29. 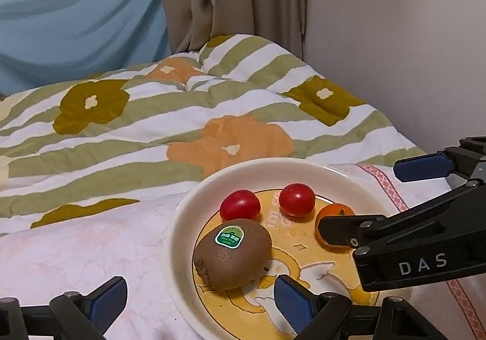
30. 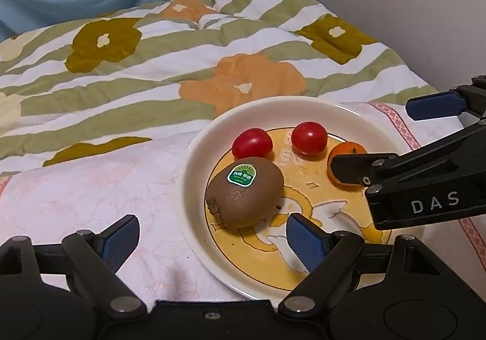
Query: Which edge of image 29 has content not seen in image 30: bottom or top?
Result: top
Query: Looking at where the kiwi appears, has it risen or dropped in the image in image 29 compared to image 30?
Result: dropped
